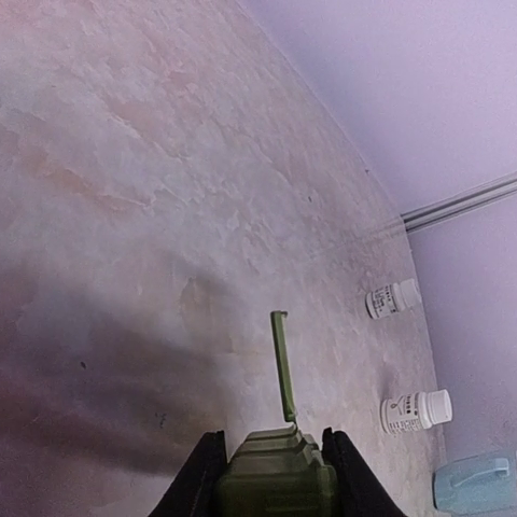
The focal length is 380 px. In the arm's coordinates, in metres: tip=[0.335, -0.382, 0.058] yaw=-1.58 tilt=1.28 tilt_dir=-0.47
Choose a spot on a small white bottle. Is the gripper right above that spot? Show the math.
Small white bottle: at (415, 411)
Spot straight below the gripper: (151, 450)
Offset right in the image ≈ 0.240 m
Offset up in the image ≈ 0.038 m
Image right, in the arm's axes = (cos(yaw), sin(yaw)) = (cos(-1.58), sin(-1.58)) = (-0.009, -1.000)
Image up, in the arm's axes = (-sin(yaw), cos(yaw)) = (1.000, -0.009)
Move = offset right × image right + offset up × image up = 0.240 × (-0.009, -1.000) + 0.038 × (1.000, -0.009) = (0.036, -0.240) m
Target = tip + move = (0.335, -0.382) + (0.036, -0.240) = (0.371, -0.622) m
Distance to move = √(0.036² + (-0.240)²) = 0.243 m
Lined up (within 0.02 m)? 0.243 ≥ 0.02, so no
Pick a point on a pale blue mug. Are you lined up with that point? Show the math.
Pale blue mug: at (479, 484)
Spot straight below the gripper: (151, 450)
Offset right in the image ≈ 0.408 m
Offset up in the image ≈ -0.047 m
Image right, in the arm's axes = (cos(yaw), sin(yaw)) = (cos(-1.58), sin(-1.58)) = (-0.009, -1.000)
Image up, in the arm's axes = (-sin(yaw), cos(yaw)) = (1.000, -0.009)
Move = offset right × image right + offset up × image up = 0.408 × (-0.009, -1.000) + (-0.047) × (1.000, -0.009) = (-0.051, -0.408) m
Target = tip + move = (0.335, -0.382) + (-0.051, -0.408) = (0.284, -0.790) m
Distance to move = √((-0.051)² + (-0.408)²) = 0.411 m
Lined up (within 0.02 m)? 0.411 ≥ 0.02, so no
